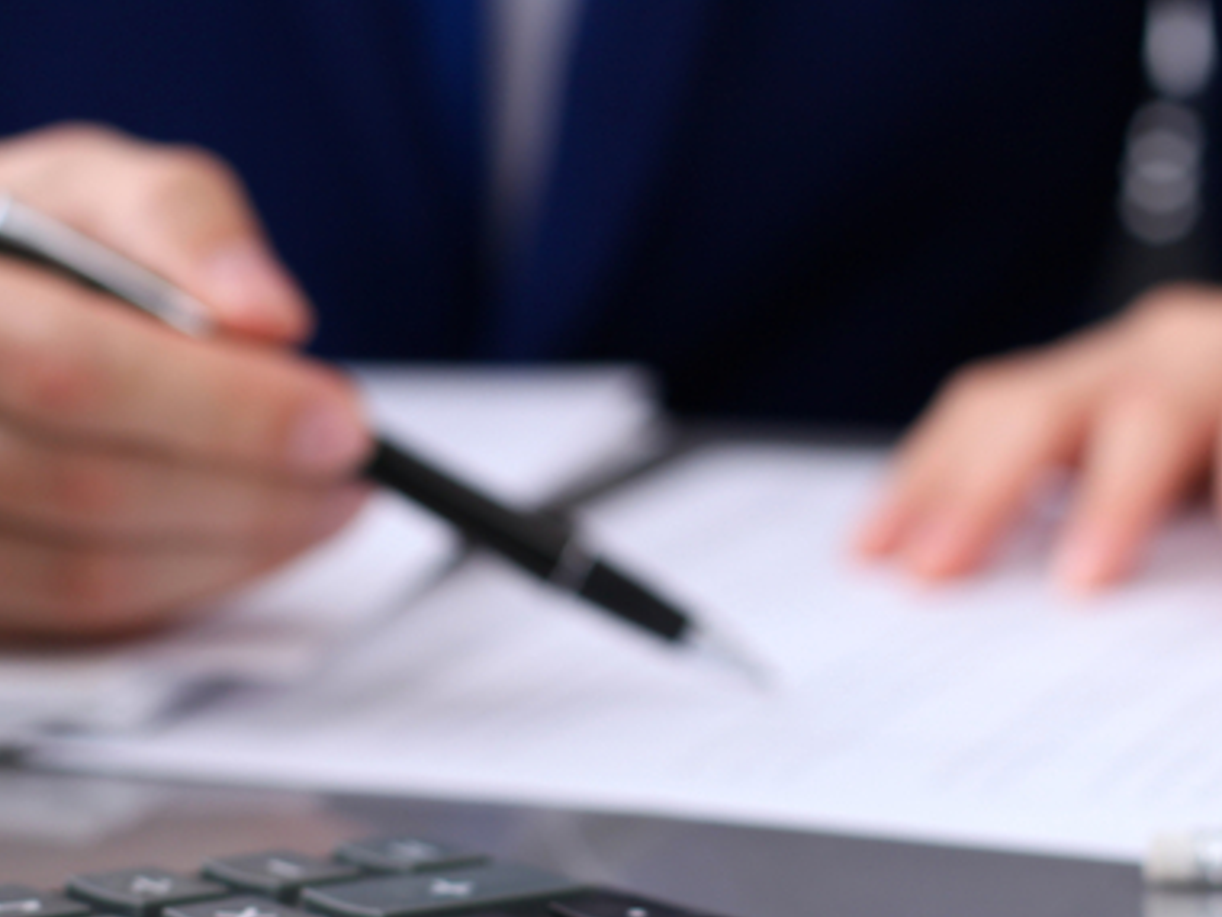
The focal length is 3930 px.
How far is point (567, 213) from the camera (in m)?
0.823
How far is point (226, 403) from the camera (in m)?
0.544
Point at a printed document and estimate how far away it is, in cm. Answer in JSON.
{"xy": [902, 693], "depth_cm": 55.5}
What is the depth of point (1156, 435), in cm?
64.8
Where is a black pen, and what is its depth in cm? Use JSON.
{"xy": [387, 461], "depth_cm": 55.6}
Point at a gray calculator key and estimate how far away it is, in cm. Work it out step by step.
Pixel: (432, 892)
Edge pixels: (303, 902), (577, 886)
Size in the image = sqrt((577 - 303)**2 + (902 - 886)**2) = 274 px
Real size ~ 2.8 cm
Depth = focal length * real size / size in the image = 3930 * 2.8 / 274 = 40.2 cm
